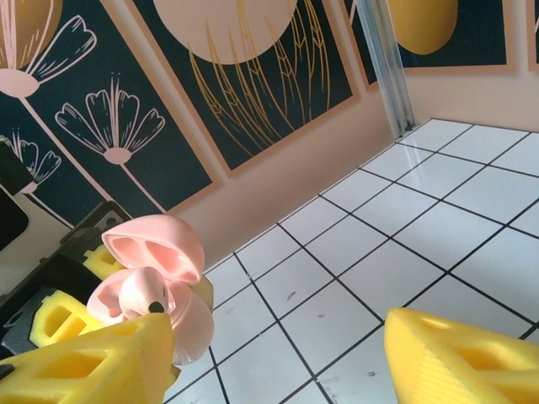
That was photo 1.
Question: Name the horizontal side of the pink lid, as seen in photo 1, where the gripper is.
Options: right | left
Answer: right

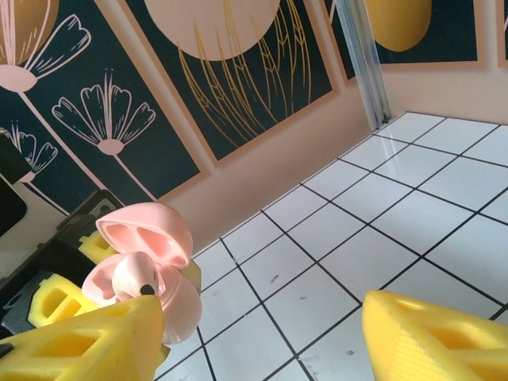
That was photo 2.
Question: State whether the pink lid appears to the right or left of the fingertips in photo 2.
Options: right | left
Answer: left

